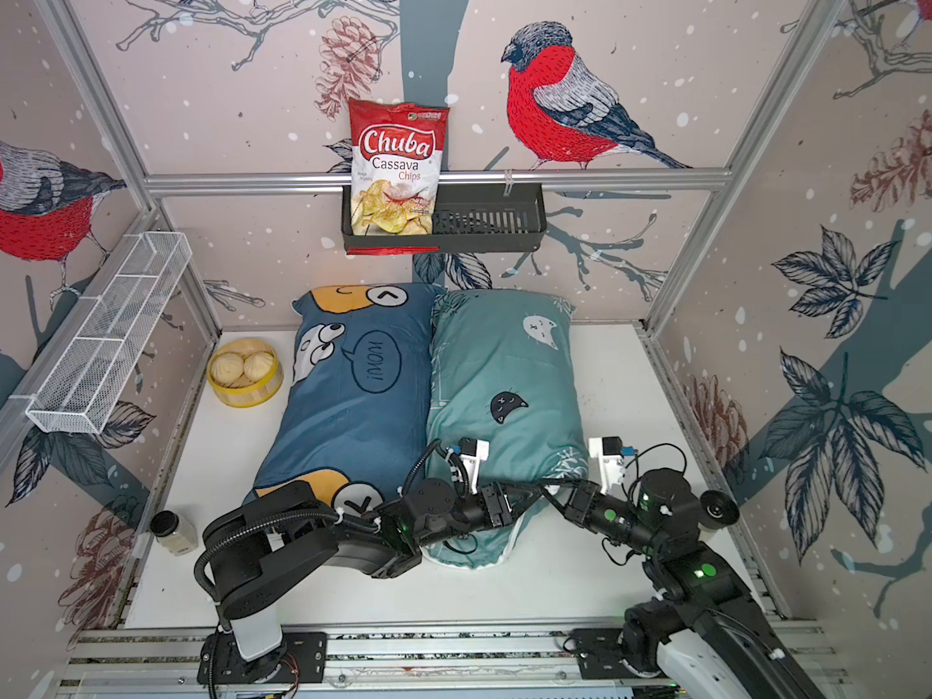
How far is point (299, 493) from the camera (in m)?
0.51
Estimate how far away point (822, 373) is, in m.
0.75
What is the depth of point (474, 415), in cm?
87.7
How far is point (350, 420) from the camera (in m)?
0.88
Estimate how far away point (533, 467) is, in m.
0.80
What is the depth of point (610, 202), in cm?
101.7
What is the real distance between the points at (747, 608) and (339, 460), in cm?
61.3
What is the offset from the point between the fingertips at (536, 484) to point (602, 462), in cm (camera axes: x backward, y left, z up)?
5.0, -8.7, 4.6
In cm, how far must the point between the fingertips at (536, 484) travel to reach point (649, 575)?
20.2
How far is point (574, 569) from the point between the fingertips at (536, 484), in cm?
22.1
